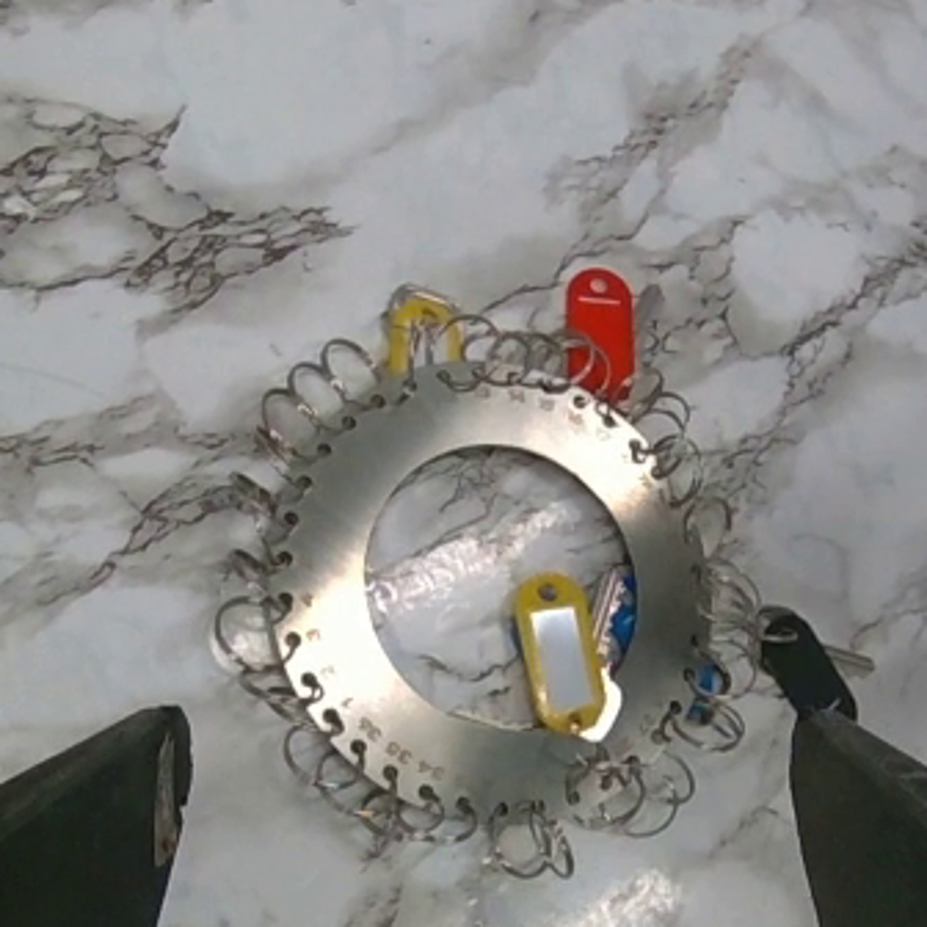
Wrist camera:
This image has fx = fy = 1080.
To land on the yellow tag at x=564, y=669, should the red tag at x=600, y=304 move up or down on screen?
down
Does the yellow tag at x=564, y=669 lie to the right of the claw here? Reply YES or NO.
YES
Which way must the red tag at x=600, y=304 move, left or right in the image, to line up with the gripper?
left
